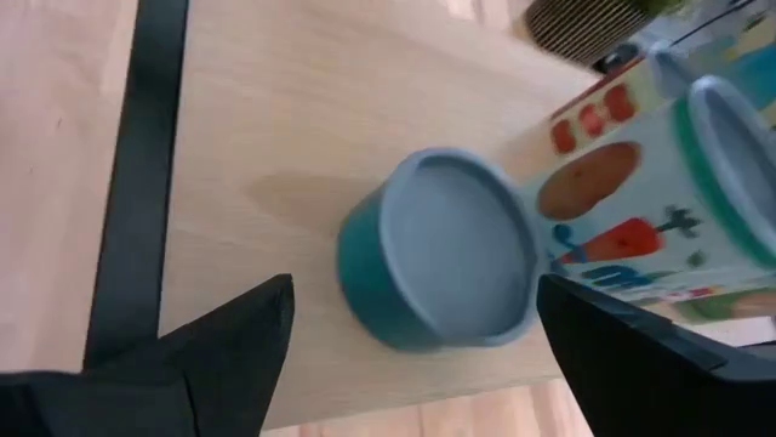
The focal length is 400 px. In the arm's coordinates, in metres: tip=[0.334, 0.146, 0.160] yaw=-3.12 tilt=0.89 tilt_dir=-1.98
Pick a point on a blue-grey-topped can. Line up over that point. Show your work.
Blue-grey-topped can: pixel (443, 260)
Spot straight below the gripper: (412, 293)
Error right in the picture ≈ 0.011 m
Error up in the picture ≈ 0.013 m
Picture right, in the arm's axes = (cos(yaw), sin(yaw)) = (cos(-3.12), sin(-3.12)) = (-1.000, -0.022)
Picture up, in the arm's axes = (-sin(yaw), cos(yaw)) = (0.022, -1.000)
Move = error right × picture right + error up × picture up = 0.011 × (-1.000, -0.022) + 0.013 × (0.022, -1.000) = (-0.011, -0.013) m
New position = tip + move = (0.334, 0.146) + (-0.011, -0.013) = (0.323, 0.133) m
Distance to move = √((-0.011)² + (-0.013)²) = 0.017 m
Lined up already (within 0.02 m)? 0.017 < 0.02, so yes
